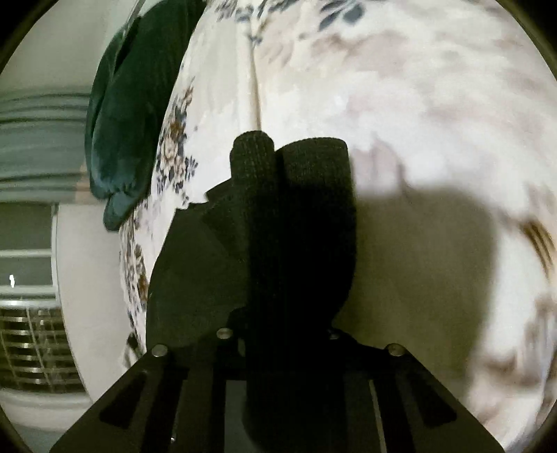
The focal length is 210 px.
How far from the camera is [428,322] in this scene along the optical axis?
2.66 inches

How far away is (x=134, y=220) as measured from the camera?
0.515 m

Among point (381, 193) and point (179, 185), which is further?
point (179, 185)

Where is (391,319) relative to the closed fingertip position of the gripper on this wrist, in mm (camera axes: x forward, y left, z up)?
(-48, -50, 0)

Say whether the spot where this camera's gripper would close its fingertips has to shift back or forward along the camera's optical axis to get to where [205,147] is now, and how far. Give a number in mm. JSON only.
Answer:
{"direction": "forward", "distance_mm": 75}

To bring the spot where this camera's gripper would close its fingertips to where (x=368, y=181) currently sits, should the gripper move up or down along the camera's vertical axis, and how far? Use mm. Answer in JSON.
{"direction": "up", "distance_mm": 62}

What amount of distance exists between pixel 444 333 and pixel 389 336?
0.027 m

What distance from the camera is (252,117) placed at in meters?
0.147

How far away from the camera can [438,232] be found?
66mm

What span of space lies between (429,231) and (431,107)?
0.178 ft

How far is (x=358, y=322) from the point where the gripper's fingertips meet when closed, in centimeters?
5.3

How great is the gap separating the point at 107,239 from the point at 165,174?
108.2 centimetres

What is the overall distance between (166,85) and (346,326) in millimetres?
527

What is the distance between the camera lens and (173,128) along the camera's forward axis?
0.293 metres

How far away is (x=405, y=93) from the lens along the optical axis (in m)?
0.068

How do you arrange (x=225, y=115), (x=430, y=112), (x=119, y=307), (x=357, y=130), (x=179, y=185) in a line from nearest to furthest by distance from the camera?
(x=430, y=112), (x=357, y=130), (x=225, y=115), (x=179, y=185), (x=119, y=307)

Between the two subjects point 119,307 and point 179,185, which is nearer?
point 179,185

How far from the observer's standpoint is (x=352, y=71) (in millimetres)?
86

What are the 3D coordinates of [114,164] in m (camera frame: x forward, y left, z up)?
(0.302, 0.313, 0.139)

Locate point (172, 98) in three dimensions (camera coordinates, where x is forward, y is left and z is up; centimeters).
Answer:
(33.0, 21.6, 28.6)

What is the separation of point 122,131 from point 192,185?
24.4 centimetres

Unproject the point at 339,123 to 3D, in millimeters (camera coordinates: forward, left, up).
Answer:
(96, -32, 59)

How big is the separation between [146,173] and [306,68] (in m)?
0.387

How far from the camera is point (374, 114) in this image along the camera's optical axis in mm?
82

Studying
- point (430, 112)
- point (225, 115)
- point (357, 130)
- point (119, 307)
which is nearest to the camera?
point (430, 112)

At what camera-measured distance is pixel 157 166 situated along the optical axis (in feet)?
1.135
